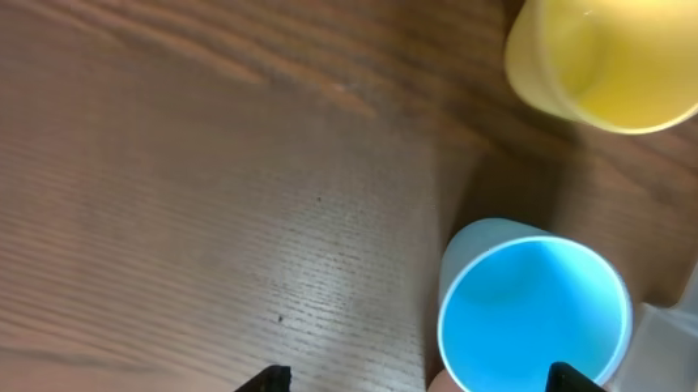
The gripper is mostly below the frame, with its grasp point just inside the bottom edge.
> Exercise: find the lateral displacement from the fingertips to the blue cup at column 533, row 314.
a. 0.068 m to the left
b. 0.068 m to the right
b.
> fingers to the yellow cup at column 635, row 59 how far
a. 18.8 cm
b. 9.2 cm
a.
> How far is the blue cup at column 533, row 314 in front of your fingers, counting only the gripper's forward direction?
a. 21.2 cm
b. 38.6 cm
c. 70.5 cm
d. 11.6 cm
d.
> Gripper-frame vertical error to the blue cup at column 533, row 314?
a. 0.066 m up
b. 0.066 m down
b.
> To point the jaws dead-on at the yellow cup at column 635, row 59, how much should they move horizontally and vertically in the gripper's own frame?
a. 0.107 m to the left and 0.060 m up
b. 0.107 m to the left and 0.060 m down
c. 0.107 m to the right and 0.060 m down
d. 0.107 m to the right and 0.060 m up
d.
